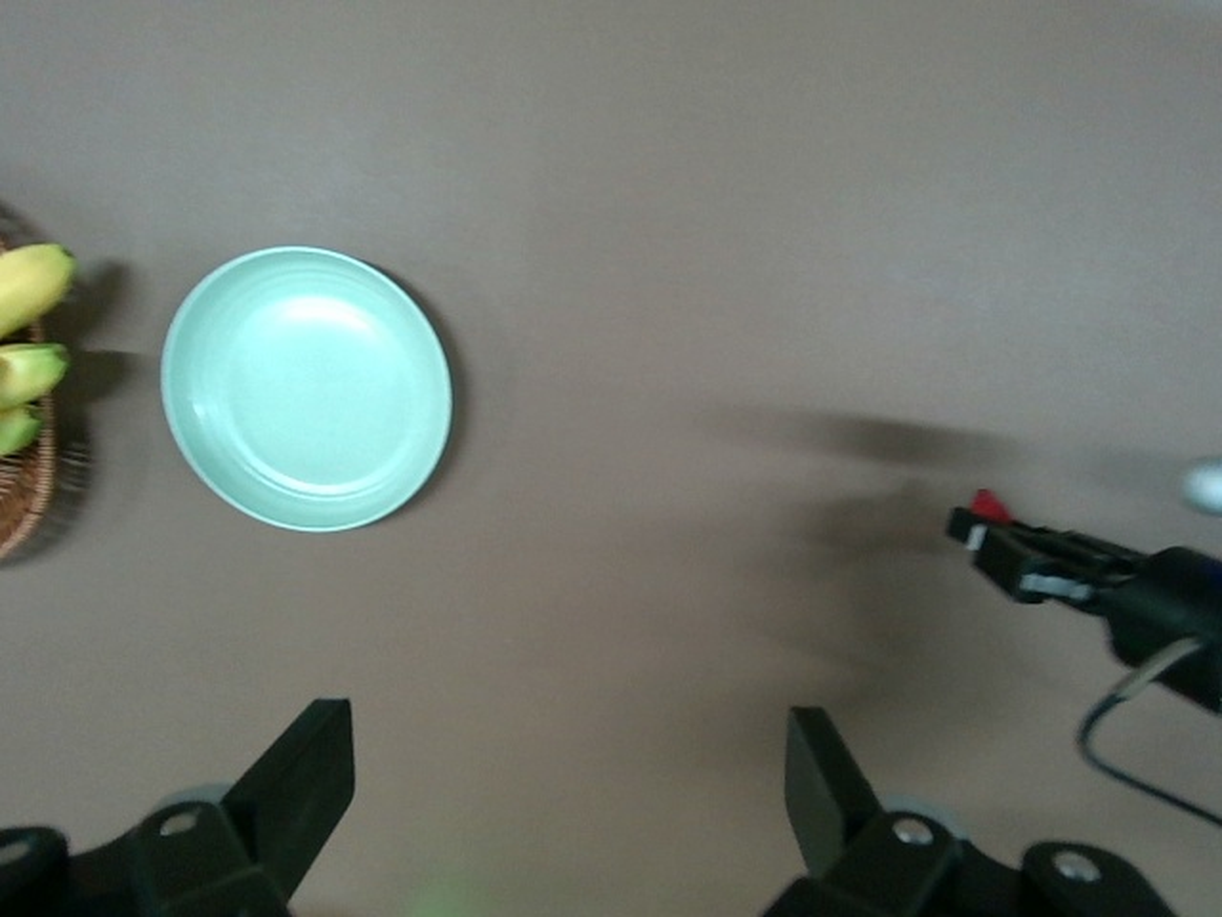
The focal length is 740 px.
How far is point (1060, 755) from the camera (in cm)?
61.7
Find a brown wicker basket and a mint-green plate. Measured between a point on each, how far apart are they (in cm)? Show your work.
Brown wicker basket: at (27, 472), depth ≈ 52.8 cm
Mint-green plate: at (308, 396), depth ≈ 53.3 cm
Difference across the image ≈ 20.9 cm
Depth difference = 53.3 − 52.8 = 0.5 cm
Distance = √(difference across the image² + depth difference²) = √(20.9² + 0.5²) = 20.9 cm
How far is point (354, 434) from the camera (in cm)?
54.0
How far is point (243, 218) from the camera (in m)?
0.509
